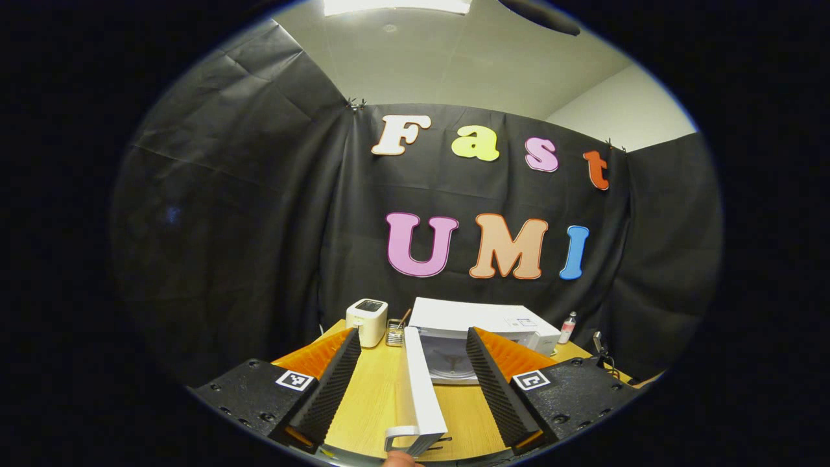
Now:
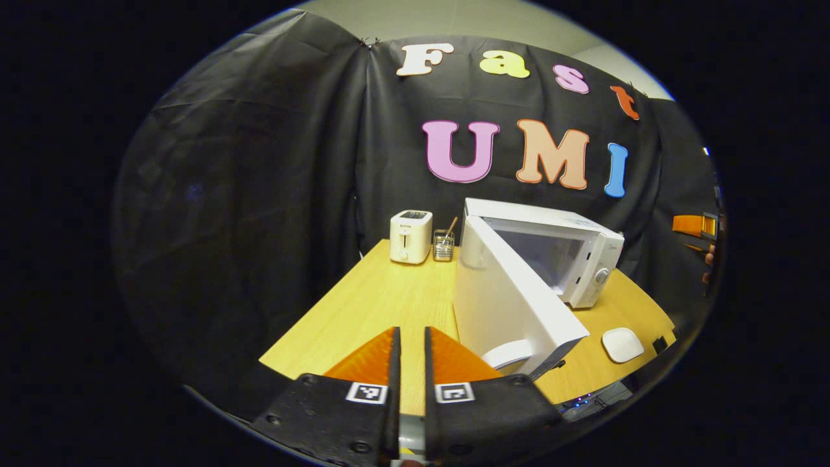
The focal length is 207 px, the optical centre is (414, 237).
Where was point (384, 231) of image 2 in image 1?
[342, 315]
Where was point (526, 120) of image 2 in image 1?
[485, 215]
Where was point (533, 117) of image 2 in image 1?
[494, 209]
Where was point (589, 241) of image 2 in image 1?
[523, 339]
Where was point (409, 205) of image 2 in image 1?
[368, 292]
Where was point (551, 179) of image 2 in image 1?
[504, 273]
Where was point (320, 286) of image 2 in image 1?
[279, 353]
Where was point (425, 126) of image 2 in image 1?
[389, 217]
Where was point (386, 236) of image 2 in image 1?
[343, 321]
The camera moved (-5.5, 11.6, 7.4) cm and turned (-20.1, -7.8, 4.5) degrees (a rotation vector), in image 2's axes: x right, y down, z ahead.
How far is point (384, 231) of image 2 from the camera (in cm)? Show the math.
In image 1: (342, 315)
Lens distortion: too large to triangulate
Depth: about 90.2 cm
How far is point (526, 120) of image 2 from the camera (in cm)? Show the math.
In image 1: (485, 215)
Lens distortion: too large to triangulate
Depth: about 60.6 cm
